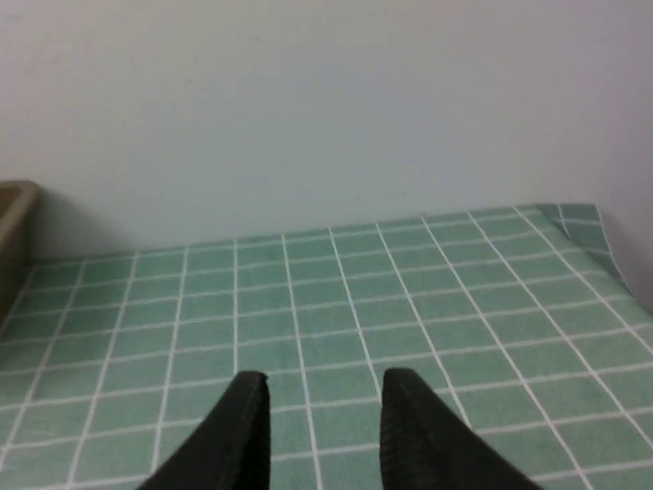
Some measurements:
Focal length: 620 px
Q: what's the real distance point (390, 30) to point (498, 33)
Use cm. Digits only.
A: 9.8
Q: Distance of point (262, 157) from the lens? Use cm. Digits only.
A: 58.8
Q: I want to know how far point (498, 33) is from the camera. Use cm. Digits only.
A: 56.1
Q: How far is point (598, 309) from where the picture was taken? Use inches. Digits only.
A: 19.0
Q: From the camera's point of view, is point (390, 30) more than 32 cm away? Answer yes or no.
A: yes
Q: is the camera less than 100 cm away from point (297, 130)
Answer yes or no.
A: yes
